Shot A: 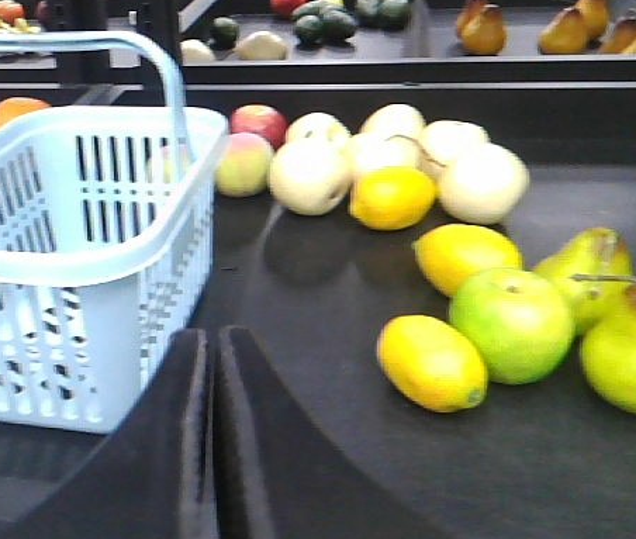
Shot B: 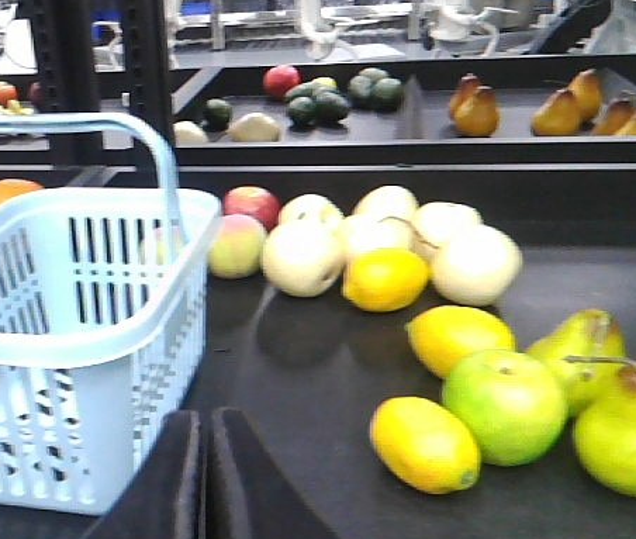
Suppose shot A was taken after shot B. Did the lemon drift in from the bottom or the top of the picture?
the bottom
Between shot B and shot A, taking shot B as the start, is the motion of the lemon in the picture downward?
no
